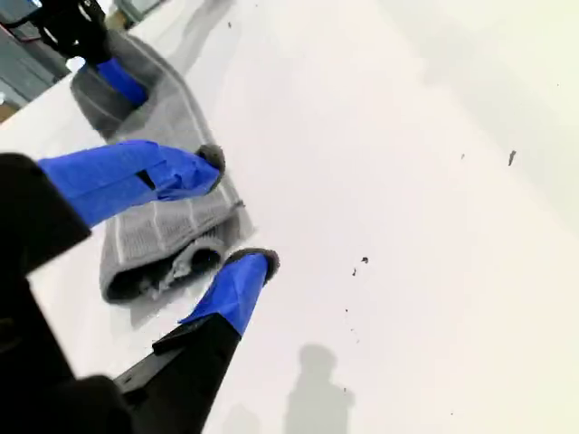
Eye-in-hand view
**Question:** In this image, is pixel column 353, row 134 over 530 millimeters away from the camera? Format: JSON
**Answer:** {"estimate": false}

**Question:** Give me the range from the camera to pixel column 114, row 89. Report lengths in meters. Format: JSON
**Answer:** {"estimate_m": 0.420}

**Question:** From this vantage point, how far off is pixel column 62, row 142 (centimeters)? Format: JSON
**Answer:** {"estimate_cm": 48.9}

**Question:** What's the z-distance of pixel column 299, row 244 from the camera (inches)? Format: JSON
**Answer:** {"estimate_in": 9.4}

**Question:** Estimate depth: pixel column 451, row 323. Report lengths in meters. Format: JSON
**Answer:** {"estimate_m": 0.176}

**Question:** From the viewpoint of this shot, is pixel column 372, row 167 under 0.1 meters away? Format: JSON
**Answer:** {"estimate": false}

